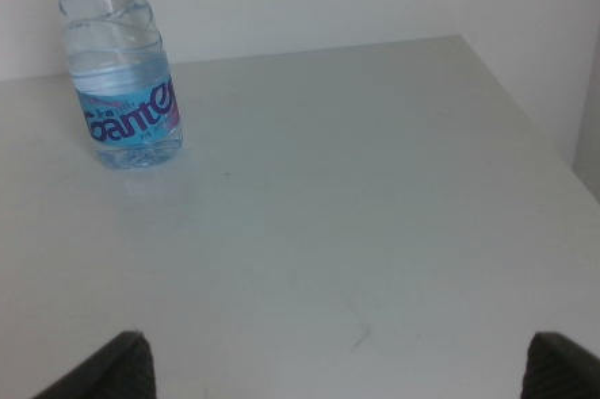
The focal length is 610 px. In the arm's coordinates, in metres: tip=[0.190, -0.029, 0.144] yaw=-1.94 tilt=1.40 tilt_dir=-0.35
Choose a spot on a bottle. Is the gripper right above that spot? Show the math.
Bottle: pixel (113, 42)
Going straight down, the gripper lands: below the image
Error right in the image ~ -0.137 m
Error up in the image ~ 0.320 m
Image right, in the arm's axes = (cos(yaw), sin(yaw)) = (cos(-1.94), sin(-1.94)) = (-0.361, -0.933)
Image up, in the arm's axes = (-sin(yaw), cos(yaw)) = (0.933, -0.361)
Move = error right * image right + error up * image up = -0.137 * (-0.361, -0.933) + 0.320 * (0.933, -0.361) = (0.348, 0.012) m
Goal = tip + move = (0.190, -0.029) + (0.348, 0.012) = (0.538, -0.017) m
Distance to move = sqrt(0.348**2 + 0.012**2) = 0.348 m
Lined up (within 0.02 m)? 0.348 >= 0.02, so no
